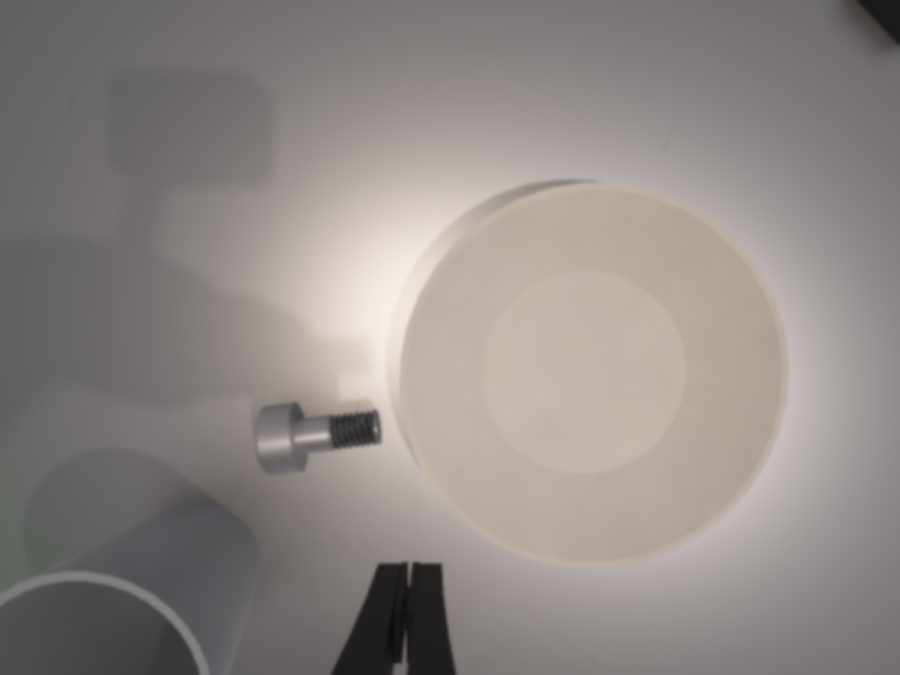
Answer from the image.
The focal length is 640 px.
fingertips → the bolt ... 5.1 in
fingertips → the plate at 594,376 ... 6.2 in
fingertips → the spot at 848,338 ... 9.5 in
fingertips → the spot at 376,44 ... 8.9 in
